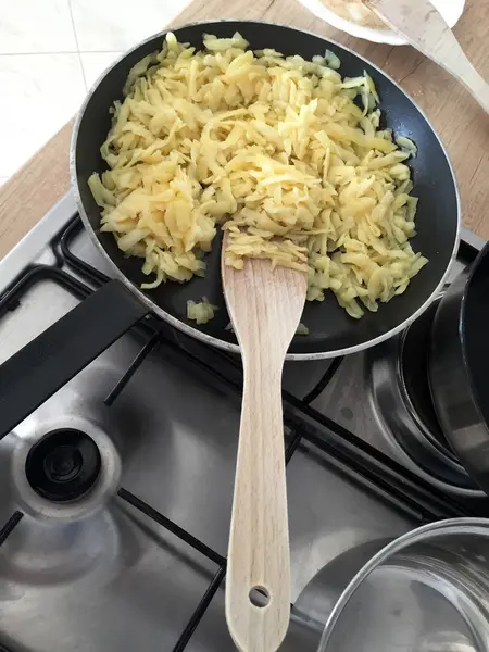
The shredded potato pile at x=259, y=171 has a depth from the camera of 72.5 centimeters.
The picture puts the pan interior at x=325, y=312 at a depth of 72.7 centimeters.
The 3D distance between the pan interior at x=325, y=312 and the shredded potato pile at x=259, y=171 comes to 11.2 centimeters.
